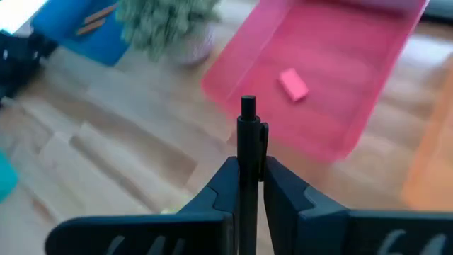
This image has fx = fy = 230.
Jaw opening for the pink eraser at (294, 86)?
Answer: 2.6 centimeters
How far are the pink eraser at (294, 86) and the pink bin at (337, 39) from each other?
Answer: 10.6 centimeters
